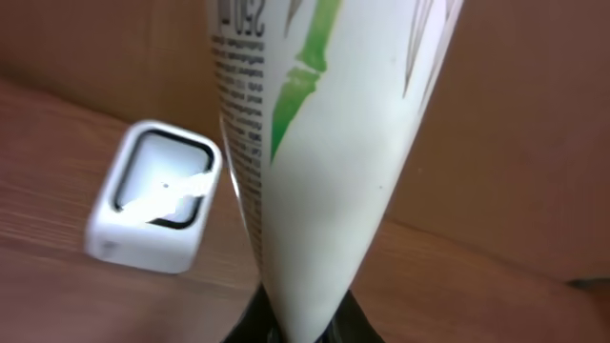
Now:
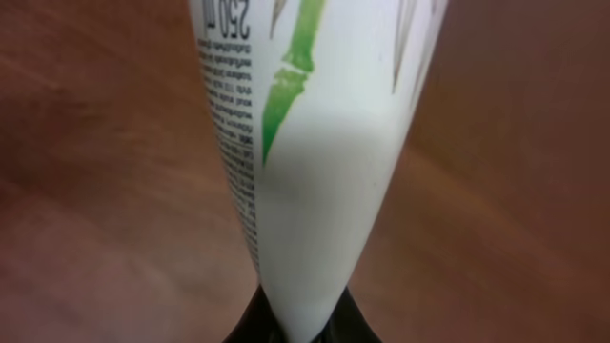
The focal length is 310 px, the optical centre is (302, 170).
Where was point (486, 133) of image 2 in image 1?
hidden
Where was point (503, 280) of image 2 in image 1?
[428, 284]
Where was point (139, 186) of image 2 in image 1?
out of view
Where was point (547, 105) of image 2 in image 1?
hidden
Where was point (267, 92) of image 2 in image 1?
moved
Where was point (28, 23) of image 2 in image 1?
out of view
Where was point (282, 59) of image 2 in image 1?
moved
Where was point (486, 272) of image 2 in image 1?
[410, 282]
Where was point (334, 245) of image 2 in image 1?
moved
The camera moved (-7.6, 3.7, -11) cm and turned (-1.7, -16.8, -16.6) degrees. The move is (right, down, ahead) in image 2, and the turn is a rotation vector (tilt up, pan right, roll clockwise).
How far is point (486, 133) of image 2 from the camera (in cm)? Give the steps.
In image 1: hidden, so can't triangulate
Depth by eye ≈ 49.6 cm
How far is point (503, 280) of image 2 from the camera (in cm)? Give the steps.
In image 1: (428, 284)
Lens distortion: small
Corrected for the turn = (428, 284) rotated by (1.7, 16.8, 16.6) degrees = (502, 342)
Disparity in y = 342 − 280 = 62 px
Pixels from centre = 342 − 170 = 172 px
Depth = (focal length × move down − pixels from centre × move ahead) / disparity = (310 × 3.7 − 172 × (-11)) / 62 = (1147 − (-1892)) / 62 = 3039 / 62 = 49.0 cm
